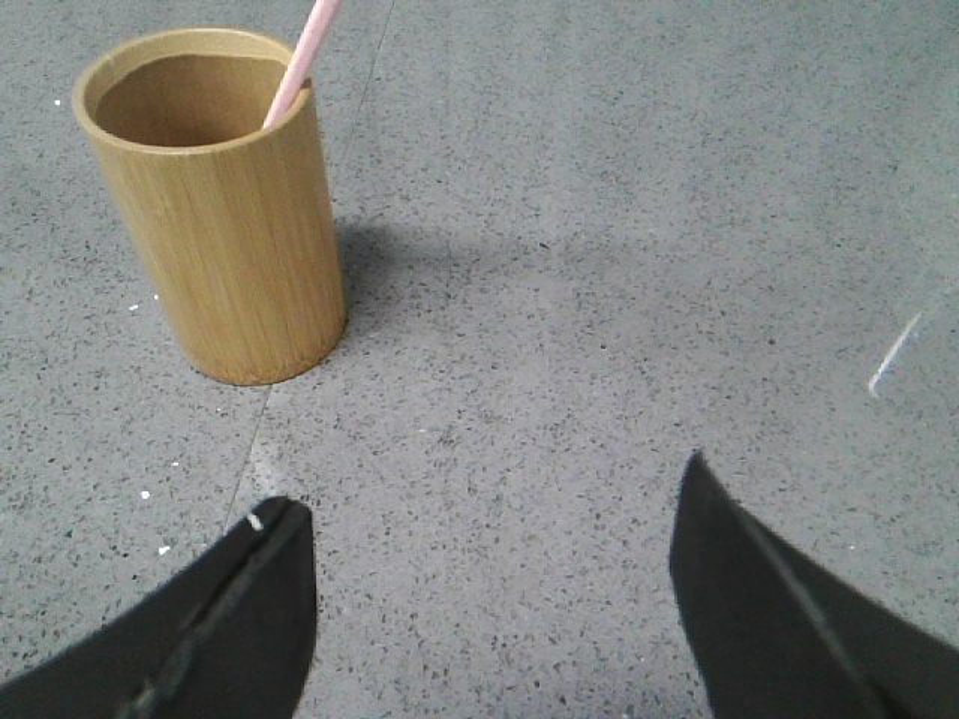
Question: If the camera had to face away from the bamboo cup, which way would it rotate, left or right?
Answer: right

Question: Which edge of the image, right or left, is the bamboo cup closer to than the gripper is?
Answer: left

